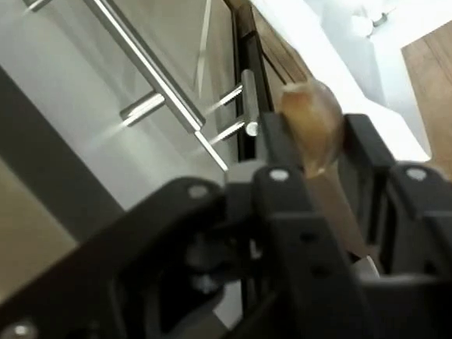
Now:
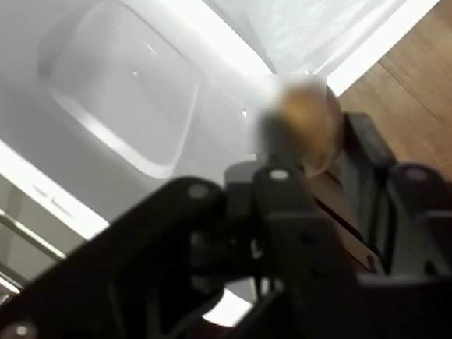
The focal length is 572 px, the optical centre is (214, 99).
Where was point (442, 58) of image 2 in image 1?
out of view
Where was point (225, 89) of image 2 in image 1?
out of view
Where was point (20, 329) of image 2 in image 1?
on the gripper
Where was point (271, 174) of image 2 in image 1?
on the gripper
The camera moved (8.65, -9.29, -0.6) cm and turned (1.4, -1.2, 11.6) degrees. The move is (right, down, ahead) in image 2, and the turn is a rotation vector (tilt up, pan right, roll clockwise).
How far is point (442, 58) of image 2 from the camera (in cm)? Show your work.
Match in image 1: out of view, so can't triangulate
Depth: about 110.9 cm
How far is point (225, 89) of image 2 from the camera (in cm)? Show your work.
Match in image 1: out of view, so can't triangulate
Depth: about 49.6 cm
